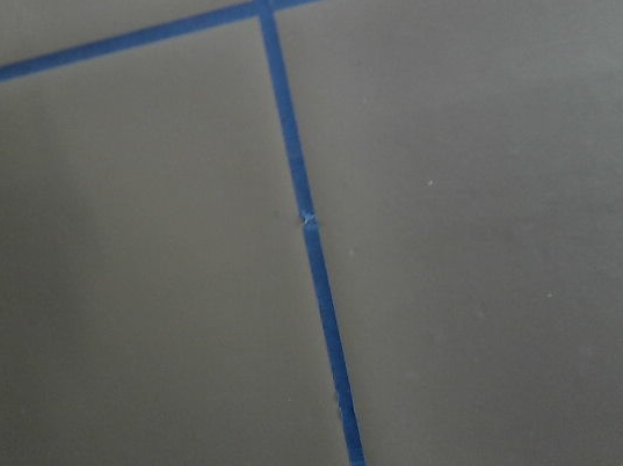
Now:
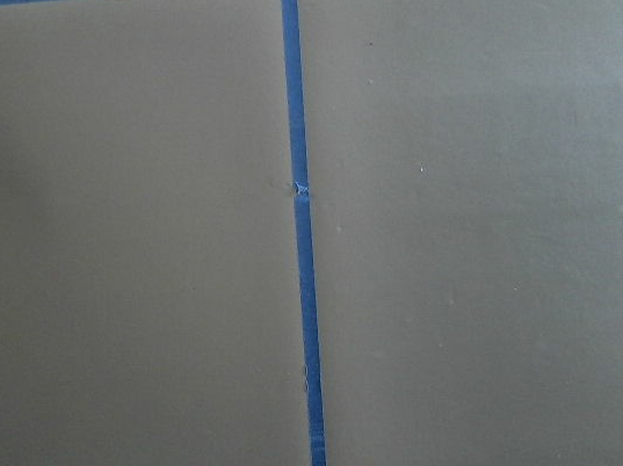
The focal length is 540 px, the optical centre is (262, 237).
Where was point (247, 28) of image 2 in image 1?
[234, 67]
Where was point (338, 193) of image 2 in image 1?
[346, 217]
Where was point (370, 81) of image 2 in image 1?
[364, 101]
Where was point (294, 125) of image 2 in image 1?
[292, 156]
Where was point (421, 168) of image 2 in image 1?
[429, 182]
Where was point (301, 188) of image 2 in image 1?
[307, 217]
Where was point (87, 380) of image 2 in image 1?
[130, 423]
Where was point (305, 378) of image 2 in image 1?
[337, 405]
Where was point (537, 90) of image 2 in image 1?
[546, 83]
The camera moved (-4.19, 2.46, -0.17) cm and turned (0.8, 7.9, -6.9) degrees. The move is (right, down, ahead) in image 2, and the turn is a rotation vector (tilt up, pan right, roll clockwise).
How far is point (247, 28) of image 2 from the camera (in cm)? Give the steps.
In image 1: (234, 67)
Lens distortion: small
Corrected for the turn = (234, 67) rotated by (-0.8, -7.9, 6.9) degrees = (179, 66)
Parallax in x = 179 - 247 = -68 px
Pixels from centre = 179 - 262 = -83 px
Depth = (focal length * move right - pixels from centre * move ahead) / parallax = (540 * (-4.19) - (-83) * (-0.17)) / (-68) = (-2262.6 - 14.11) / (-68) = -2276.71 / (-68) = 33.5 cm
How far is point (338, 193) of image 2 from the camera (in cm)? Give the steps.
In image 1: (346, 217)
Lens distortion: small
Corrected for the turn = (346, 217) rotated by (-0.8, -7.9, 6.9) degrees = (272, 230)
Parallax in x = 272 - 338 = -66 px
Pixels from centre = 272 - 262 = 10 px
Depth = (focal length * move right - pixels from centre * move ahead) / parallax = (540 * (-4.19) - 10 * (-0.17)) / (-66) = (-2262.6 - (-1.7)) / (-66) = -2260.9 / (-66) = 34.3 cm
